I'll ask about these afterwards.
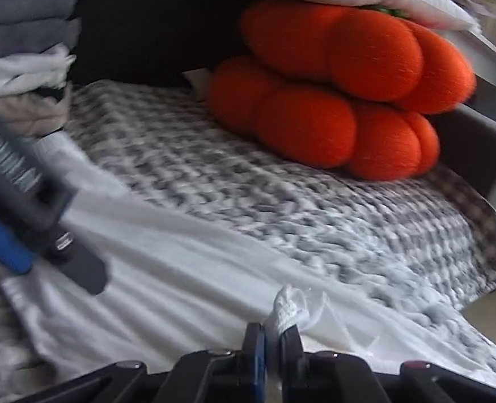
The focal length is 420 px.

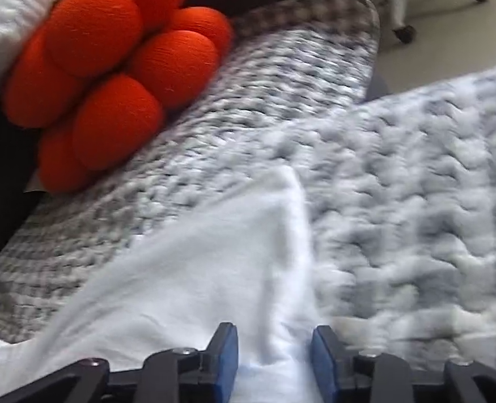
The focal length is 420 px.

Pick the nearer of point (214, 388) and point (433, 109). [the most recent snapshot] Looks like point (214, 388).
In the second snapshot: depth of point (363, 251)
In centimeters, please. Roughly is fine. The depth is 18 centimetres.
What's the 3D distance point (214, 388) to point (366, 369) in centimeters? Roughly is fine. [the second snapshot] About 4 centimetres, straight-line.
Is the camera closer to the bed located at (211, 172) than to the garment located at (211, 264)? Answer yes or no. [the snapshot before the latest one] No
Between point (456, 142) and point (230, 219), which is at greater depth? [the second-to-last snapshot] Farther: point (456, 142)
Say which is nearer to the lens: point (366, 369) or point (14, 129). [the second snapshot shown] Point (366, 369), by the look of it.
